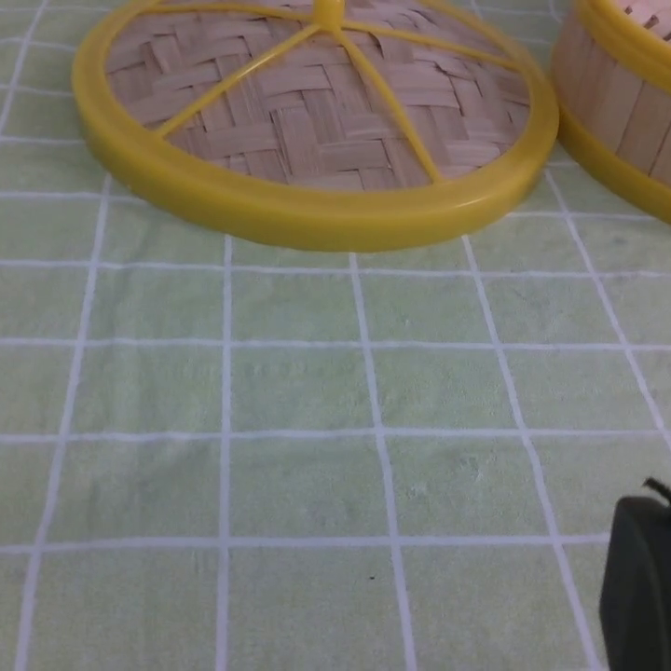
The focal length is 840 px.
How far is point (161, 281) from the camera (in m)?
0.29
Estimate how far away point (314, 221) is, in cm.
29.8
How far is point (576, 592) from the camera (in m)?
0.22
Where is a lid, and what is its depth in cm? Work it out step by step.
Pixel: (313, 122)
Edge pixels: (84, 126), (557, 126)
Apparent span = 557 − 84 = 473 px
Actual span ≈ 19.1 cm
Depth = focal length × actual span / apparent span = 840 × 19.1 / 473 = 33.9 cm
